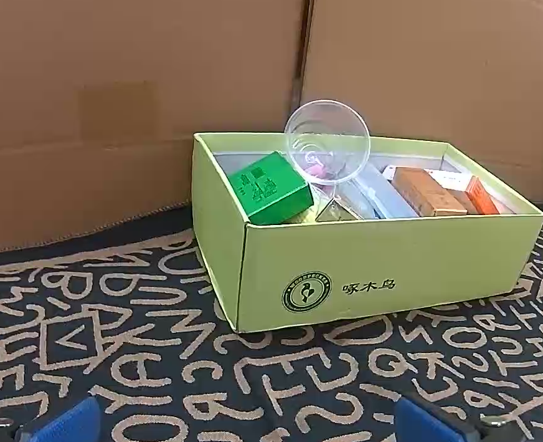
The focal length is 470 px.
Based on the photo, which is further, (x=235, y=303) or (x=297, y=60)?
(x=297, y=60)

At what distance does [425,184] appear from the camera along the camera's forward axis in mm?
385

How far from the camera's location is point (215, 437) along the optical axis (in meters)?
0.229

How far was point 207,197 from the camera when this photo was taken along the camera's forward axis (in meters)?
0.351

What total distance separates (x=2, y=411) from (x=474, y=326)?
0.347 meters

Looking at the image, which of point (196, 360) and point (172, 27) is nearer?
point (196, 360)

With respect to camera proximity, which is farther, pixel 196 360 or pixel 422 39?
pixel 422 39

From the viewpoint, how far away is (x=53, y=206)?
381 millimetres

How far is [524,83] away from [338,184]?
309 millimetres

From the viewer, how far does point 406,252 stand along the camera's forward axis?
316 mm

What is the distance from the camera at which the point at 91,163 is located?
379mm

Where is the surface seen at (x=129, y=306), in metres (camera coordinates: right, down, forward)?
(-0.103, 0.061, 0.320)

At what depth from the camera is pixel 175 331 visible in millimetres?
302

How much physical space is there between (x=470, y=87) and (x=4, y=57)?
45.5 centimetres

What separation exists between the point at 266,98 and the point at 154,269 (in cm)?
18.1

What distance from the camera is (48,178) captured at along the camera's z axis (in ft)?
1.210

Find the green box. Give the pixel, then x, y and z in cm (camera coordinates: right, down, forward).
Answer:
[377, 260], at (7.3, 2.6, 31.1)

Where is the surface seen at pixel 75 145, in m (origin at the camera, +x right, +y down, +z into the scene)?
(-0.165, -0.068, 0.367)
